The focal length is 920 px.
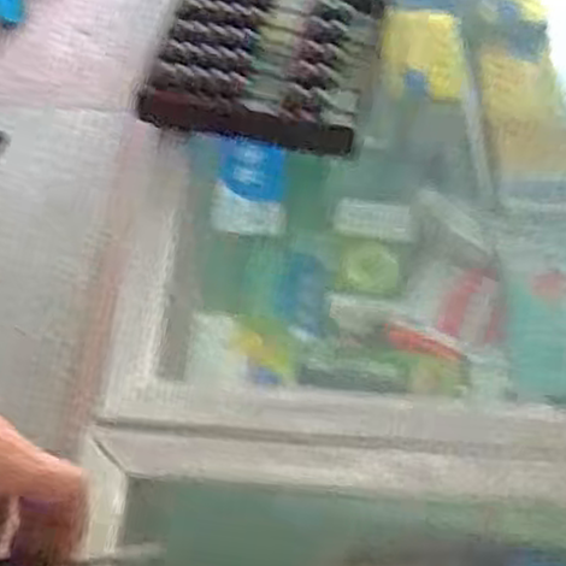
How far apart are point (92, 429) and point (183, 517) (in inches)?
8.48

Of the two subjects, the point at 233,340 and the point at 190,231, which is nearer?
the point at 233,340

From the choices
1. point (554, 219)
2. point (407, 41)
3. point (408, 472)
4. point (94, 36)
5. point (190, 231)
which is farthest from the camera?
point (94, 36)

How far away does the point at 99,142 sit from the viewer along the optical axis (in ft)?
5.76

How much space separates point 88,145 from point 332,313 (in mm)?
1021

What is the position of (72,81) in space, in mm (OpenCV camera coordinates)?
(-480, -461, 2077)

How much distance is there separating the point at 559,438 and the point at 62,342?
4.227 feet

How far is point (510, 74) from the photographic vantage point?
1032 millimetres

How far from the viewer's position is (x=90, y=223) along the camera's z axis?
174.9 cm

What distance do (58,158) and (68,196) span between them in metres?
0.08

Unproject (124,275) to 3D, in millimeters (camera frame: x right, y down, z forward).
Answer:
(-299, -15, 1726)

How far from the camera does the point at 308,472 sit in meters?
0.56

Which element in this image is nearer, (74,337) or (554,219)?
(554,219)

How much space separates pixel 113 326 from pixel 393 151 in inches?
33.96

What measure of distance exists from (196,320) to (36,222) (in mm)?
1123

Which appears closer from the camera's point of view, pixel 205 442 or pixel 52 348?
pixel 205 442

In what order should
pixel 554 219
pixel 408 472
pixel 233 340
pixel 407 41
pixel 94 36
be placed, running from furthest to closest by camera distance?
pixel 94 36, pixel 407 41, pixel 554 219, pixel 233 340, pixel 408 472

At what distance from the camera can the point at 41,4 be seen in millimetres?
2091

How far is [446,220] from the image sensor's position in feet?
2.91

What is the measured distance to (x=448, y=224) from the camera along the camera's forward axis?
0.88 metres

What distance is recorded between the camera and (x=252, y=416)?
0.58 metres

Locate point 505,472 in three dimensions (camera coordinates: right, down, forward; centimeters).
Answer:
(13.3, 11.4, 57.0)

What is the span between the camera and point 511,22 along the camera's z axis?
1.10 m
